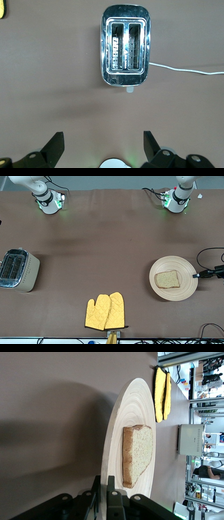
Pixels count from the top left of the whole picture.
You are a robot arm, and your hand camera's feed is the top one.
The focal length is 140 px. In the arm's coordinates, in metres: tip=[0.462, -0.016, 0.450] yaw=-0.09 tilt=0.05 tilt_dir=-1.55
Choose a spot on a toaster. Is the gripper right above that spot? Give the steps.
Toaster: pixel (125, 52)
Where the gripper would land: (109, 81)
Offset right in the image ≈ 0.055 m
Offset up in the image ≈ 0.114 m
Image right, in the arm's axes = (cos(yaw), sin(yaw)) = (cos(-0.09), sin(-0.09)) = (0.996, -0.090)
Image up, in the arm's axes = (-sin(yaw), cos(yaw)) = (0.090, 0.996)
Move = offset right × image right + offset up × image up = 0.055 × (0.996, -0.090) + 0.114 × (0.090, 0.996) = (0.065, 0.109) m
Goal = tip + move = (0.462, -0.016) + (0.065, 0.109) = (0.527, 0.093) m
Distance to move = √(0.065² + 0.109²) = 0.127 m
Lined up (within 0.02 m)? 0.127 ≥ 0.02, so no
